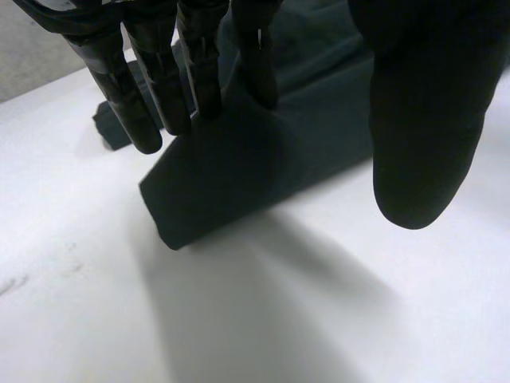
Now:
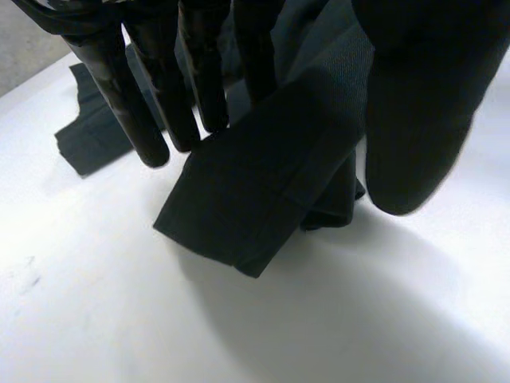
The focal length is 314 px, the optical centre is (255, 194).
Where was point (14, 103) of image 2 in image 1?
[54, 94]
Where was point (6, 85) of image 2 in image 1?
[48, 77]
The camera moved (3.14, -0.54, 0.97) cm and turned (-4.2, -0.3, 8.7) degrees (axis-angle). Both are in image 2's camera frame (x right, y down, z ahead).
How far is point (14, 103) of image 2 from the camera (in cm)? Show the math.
In image 1: (54, 94)
Lens distortion: small
Without the rotation = (54, 94) rotated by (4.2, 0.3, -8.7) degrees = (37, 101)
Shift in x = 37 - 14 = 23 px
Pixels from centre = 37 - 255 = -218 px
Depth = (focal length · move right - pixels from centre · move ahead) / shift = (314 · 3.14 - (-218) · 0.97) / 23 = (985.96 - (-211.46)) / 23 = 1197.42 / 23 = 52.1 cm
